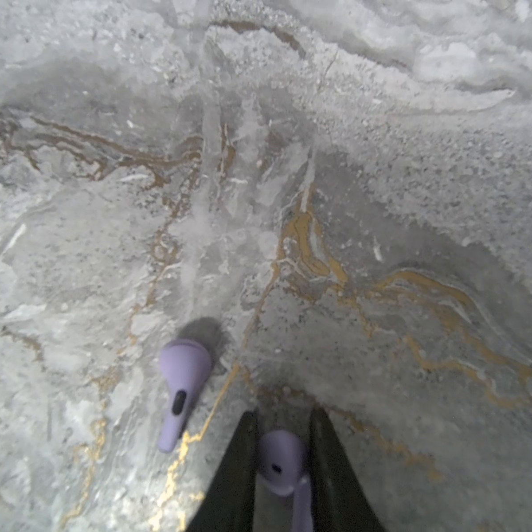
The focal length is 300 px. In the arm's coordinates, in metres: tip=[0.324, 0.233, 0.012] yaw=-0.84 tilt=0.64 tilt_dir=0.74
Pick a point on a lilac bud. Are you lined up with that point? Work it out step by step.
Lilac bud: at (283, 459)
Spot straight below the gripper: (288, 429)
Error right in the image ≈ -0.002 m
Error up in the image ≈ -0.005 m
Image right, in the arm's axes = (cos(yaw), sin(yaw)) = (cos(-0.84), sin(-0.84)) = (0.667, -0.745)
Image up, in the arm's axes = (-sin(yaw), cos(yaw)) = (0.745, 0.667)
Move = error right · image right + error up · image up = -0.002 · (0.667, -0.745) + (-0.005) · (0.745, 0.667) = (-0.005, -0.002) m
Goal = tip + move = (0.324, 0.233) + (-0.005, -0.002) = (0.319, 0.231) m
Length of the move = √((-0.005)² + (-0.002)²) = 0.005 m
Lined up (within 0.02 m)? 0.005 < 0.02, so yes
